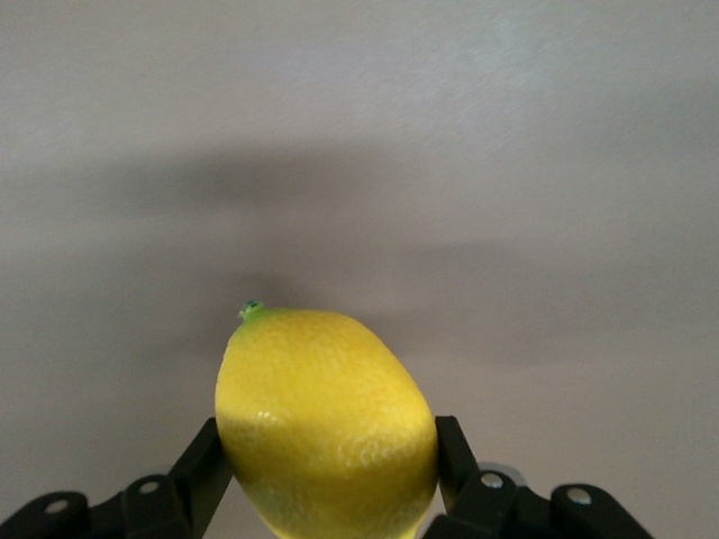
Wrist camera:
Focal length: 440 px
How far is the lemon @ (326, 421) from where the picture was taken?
The lemon @ (326, 421) sits about 10.9 cm away.
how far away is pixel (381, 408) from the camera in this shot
Its depth is about 11.5 cm.
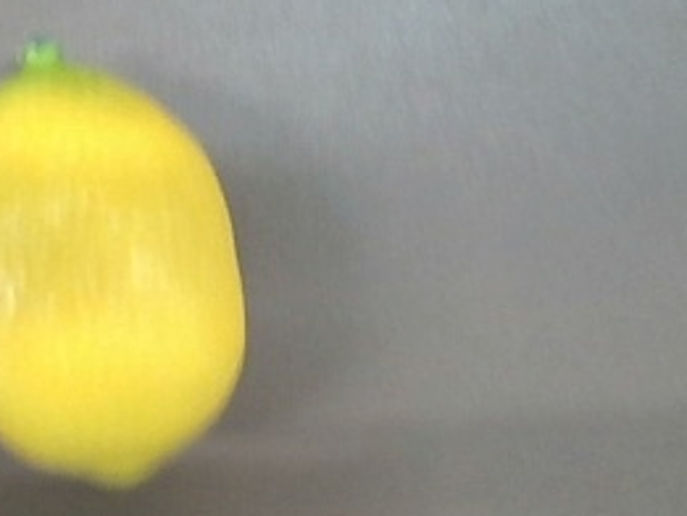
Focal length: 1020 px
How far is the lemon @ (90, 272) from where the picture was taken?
The lemon @ (90, 272) sits about 17.7 cm away.
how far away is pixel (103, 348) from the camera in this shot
Its depth is about 18.0 cm.
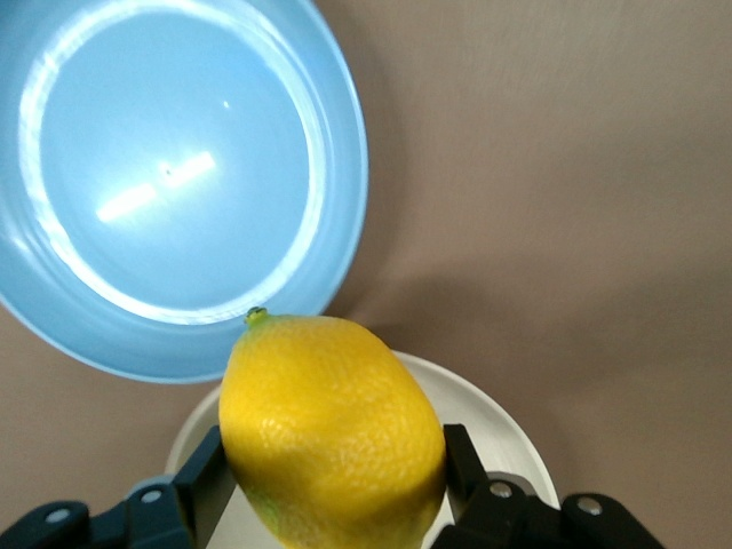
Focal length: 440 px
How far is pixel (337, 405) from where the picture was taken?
Pixel (337, 405) sits about 11.2 cm away.
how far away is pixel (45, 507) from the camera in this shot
Its depth is about 10.1 cm.
